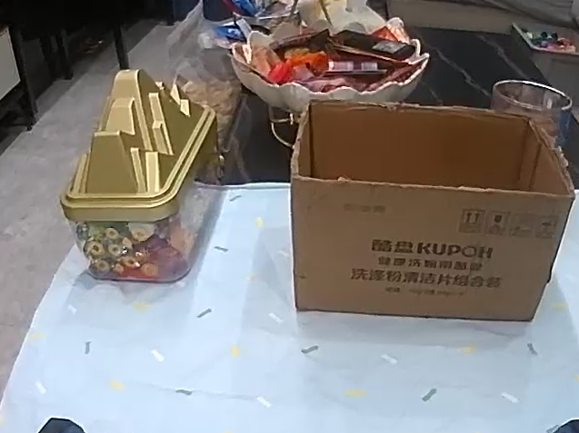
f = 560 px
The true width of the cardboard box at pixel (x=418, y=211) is twenty-three centimetres.
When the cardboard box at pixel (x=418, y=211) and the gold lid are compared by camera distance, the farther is the gold lid.
